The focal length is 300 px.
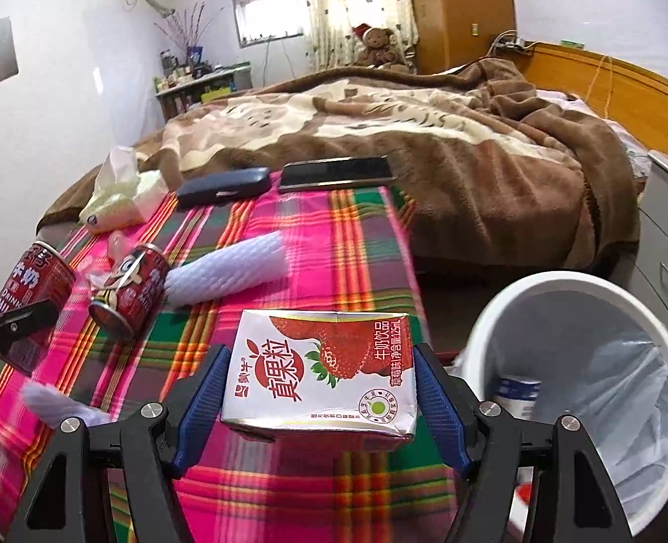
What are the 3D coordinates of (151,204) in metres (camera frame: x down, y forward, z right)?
(-0.103, 0.396, -0.277)

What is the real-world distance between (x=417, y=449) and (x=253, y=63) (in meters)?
2.769

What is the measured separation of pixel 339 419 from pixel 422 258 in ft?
1.771

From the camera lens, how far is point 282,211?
1.150 ft

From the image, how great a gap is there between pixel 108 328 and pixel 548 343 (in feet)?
1.341

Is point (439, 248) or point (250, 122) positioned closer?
point (439, 248)

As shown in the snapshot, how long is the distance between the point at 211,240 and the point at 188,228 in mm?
59

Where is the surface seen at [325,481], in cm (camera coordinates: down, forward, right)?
(11.3, 13.7, -0.3)

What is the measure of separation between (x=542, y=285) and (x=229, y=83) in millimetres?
2425

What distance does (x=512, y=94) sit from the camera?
871 millimetres

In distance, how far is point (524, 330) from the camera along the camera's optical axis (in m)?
0.233

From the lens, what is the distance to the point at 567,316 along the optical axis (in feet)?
0.739

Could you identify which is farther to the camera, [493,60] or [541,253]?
[493,60]

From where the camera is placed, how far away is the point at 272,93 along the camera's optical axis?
1361 millimetres

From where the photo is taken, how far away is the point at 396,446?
96mm

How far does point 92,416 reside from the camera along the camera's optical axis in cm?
14.1

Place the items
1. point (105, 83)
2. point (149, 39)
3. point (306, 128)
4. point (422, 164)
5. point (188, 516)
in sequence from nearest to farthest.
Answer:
point (188, 516), point (422, 164), point (306, 128), point (105, 83), point (149, 39)

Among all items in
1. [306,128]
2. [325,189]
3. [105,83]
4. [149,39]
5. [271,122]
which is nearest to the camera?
[325,189]

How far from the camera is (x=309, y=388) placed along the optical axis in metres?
0.100

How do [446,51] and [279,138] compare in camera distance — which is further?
[446,51]

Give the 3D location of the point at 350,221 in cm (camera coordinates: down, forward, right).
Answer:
(-5.3, 32.1, 1.7)

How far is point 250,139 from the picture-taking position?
750 mm

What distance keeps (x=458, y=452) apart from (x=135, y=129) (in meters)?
2.372
